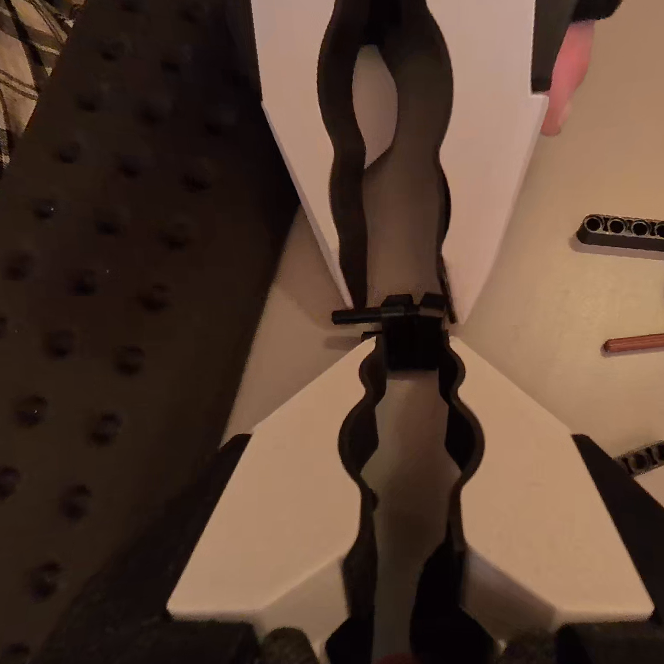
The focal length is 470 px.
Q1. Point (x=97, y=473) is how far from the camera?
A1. 15 cm

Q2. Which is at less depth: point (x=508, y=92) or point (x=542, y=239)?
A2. point (x=508, y=92)

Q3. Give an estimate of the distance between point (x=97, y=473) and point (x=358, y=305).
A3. 9 cm

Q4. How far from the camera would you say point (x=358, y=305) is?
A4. 16 cm

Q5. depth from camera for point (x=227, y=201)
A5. 17 cm

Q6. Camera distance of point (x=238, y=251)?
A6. 17 cm

